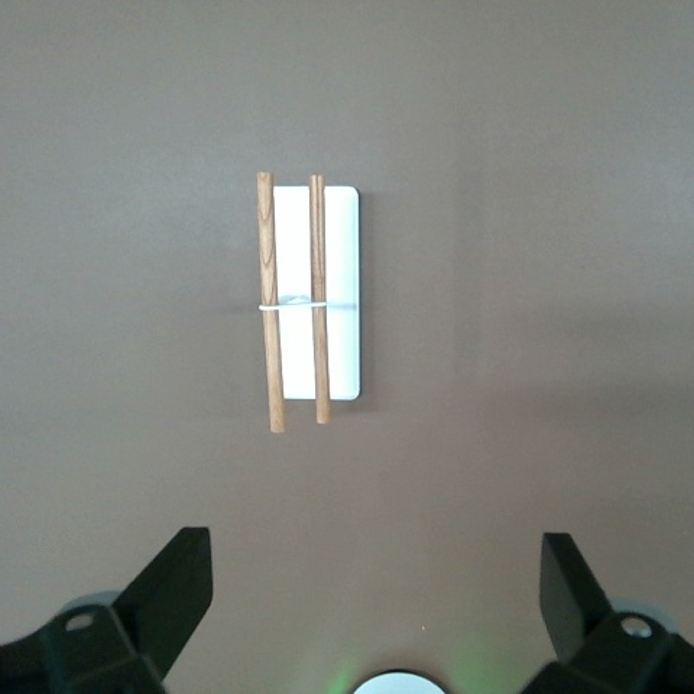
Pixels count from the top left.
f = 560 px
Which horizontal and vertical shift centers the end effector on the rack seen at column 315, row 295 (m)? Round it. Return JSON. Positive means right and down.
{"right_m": -0.09, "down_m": -0.08}
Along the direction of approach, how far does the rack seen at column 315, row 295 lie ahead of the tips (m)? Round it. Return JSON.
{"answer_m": 0.40}
